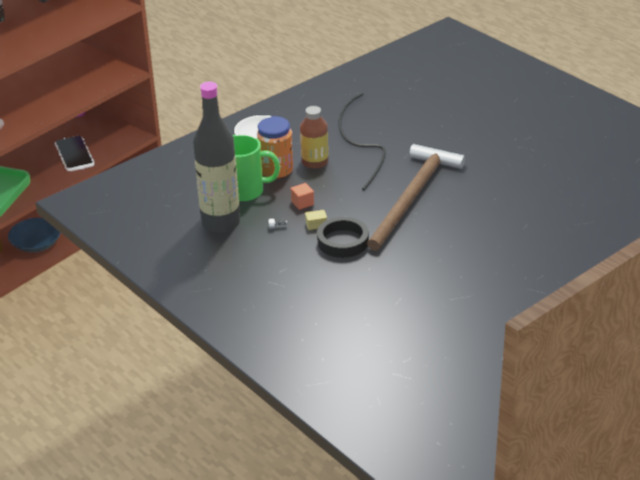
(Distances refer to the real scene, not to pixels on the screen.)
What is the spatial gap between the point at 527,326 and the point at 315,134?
1160mm

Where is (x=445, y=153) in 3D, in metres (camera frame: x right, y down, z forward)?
(0.255, -0.176, 2.711)

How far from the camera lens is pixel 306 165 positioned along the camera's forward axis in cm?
273.2

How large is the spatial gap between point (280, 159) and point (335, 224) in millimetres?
213

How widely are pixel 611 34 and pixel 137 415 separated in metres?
2.29

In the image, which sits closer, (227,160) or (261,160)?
(227,160)

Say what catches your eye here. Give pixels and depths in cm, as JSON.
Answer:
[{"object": "hammer", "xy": [414, 188], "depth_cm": 261.8}]

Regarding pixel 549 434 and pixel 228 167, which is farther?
pixel 228 167

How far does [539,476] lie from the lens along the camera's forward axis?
5.896 feet

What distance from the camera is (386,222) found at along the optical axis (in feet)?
8.29

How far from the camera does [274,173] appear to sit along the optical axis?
264.0 centimetres

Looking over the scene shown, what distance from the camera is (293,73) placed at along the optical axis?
4371 mm

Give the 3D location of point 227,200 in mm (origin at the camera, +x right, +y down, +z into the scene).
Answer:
(-175, -75, 2522)

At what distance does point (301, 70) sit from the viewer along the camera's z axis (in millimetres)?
4386

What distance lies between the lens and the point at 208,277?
8.035ft

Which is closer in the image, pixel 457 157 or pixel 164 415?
pixel 457 157

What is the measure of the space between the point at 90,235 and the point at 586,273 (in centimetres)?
118.6

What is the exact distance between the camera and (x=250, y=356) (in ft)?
7.45
